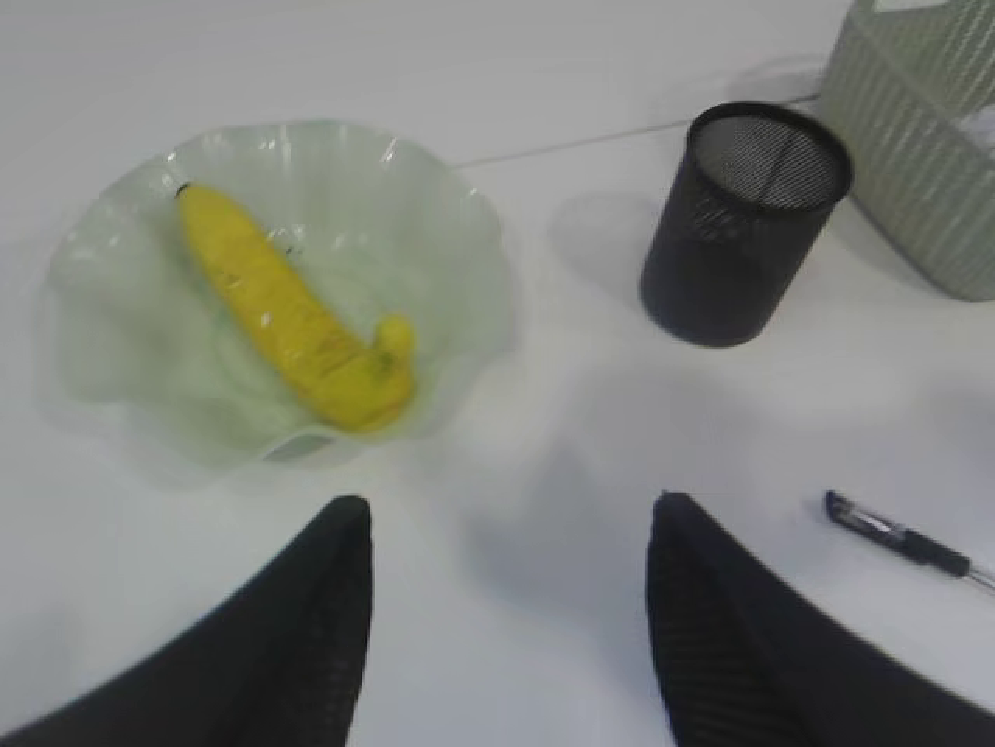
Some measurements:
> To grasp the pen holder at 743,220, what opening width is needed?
Maybe 7.5 cm.
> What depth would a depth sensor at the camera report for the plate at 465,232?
Looks like 41.7 cm.
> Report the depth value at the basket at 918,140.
Approximately 44.3 cm.
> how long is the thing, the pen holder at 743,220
13.2 cm.
